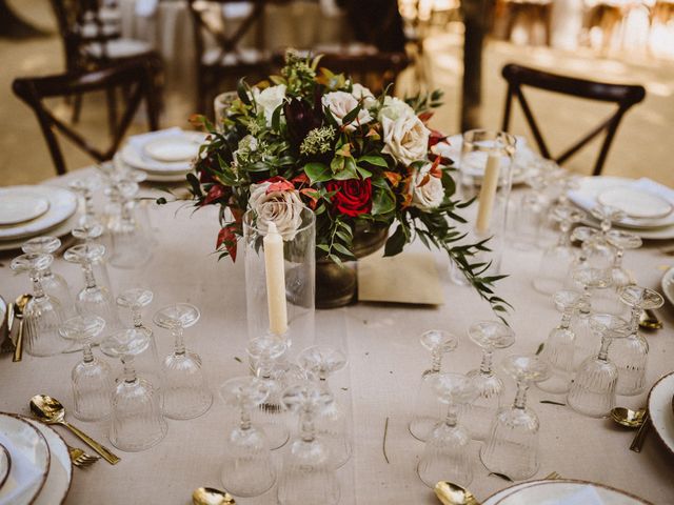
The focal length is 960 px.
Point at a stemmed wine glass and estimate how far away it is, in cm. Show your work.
Position in the image: (516, 424)
Endpoints: (508, 476), (528, 356)
Size in the image = sqrt((528 - 508)^2 + (476 - 356)^2) = 122 px
Physical size: about 16.1 cm
Distance = focal length * physical size / size in the image = 960 * 16.1 / 122 = 126.7 cm
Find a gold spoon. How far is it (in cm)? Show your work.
Position in the image: (58, 416)
Endpoints: (32, 398), (118, 462)
Size in the image = sqrt((118 - 32)^2 + (462 - 398)^2) = 107 px
Physical size: about 14.9 cm
Distance = focal length * physical size / size in the image = 960 * 14.9 / 107 = 133.7 cm
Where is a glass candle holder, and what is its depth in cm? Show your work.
Position in the image: (280, 271)
Endpoints: (277, 202), (289, 346)
Size in the image = sqrt((289 - 277)^2 + (346 - 202)^2) = 144 px
Physical size: about 20.2 cm
Distance = focal length * physical size / size in the image = 960 * 20.2 / 144 = 134.7 cm
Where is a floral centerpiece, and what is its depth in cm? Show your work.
Position in the image: (336, 165)
Endpoints: (197, 118), (484, 244)
Size in the image = sqrt((484 - 197)^2 + (244 - 118)^2) = 313 px
Physical size: about 47.3 cm
Distance = focal length * physical size / size in the image = 960 * 47.3 / 313 = 145.1 cm
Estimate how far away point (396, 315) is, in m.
1.558
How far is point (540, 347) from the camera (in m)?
1.462
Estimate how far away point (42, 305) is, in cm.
145.3
